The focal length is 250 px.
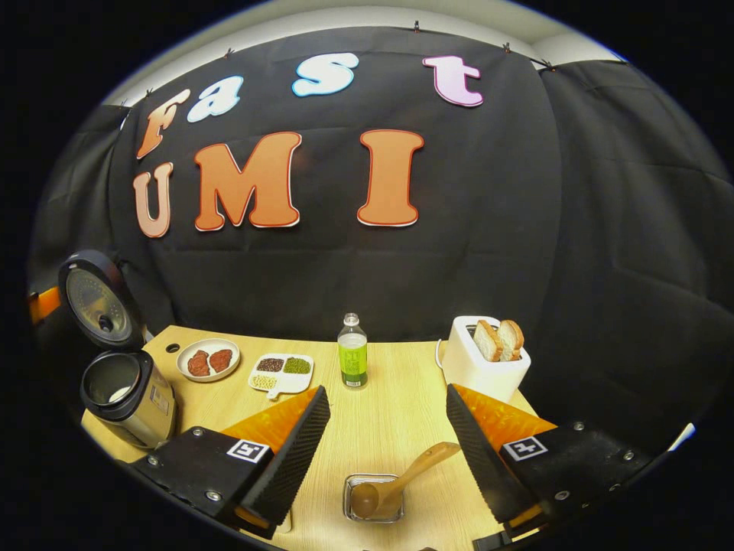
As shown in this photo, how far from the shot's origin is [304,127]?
55.6 cm

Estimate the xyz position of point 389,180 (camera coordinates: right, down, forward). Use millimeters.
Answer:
(57, -288, 611)

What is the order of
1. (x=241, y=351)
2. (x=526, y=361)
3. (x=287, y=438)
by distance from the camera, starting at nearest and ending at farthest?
1. (x=287, y=438)
2. (x=526, y=361)
3. (x=241, y=351)

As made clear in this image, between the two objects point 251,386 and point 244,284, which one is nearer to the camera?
point 251,386

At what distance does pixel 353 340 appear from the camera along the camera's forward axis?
478 mm

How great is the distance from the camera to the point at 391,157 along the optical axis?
1.931 feet

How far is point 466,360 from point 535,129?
0.85m

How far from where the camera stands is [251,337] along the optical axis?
0.72 meters

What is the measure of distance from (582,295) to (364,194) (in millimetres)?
736

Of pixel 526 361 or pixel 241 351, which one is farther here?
pixel 241 351

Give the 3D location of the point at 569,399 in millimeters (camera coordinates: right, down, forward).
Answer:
(645, 452, 479)

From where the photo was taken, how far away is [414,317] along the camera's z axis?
736 millimetres

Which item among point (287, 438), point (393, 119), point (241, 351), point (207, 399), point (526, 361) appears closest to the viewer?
point (287, 438)

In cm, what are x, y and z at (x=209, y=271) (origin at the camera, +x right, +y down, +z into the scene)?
(-52.1, -1.9, 68.9)

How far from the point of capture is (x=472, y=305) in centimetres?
72.0

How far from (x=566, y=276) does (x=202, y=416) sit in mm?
1101

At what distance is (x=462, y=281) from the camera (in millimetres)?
697

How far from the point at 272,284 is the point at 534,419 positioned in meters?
0.73

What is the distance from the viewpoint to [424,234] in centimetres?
65.8

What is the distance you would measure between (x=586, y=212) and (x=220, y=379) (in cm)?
120.2

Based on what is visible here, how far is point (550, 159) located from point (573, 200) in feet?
0.58

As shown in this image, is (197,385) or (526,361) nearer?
(526,361)

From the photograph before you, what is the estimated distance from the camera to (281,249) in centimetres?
67.1
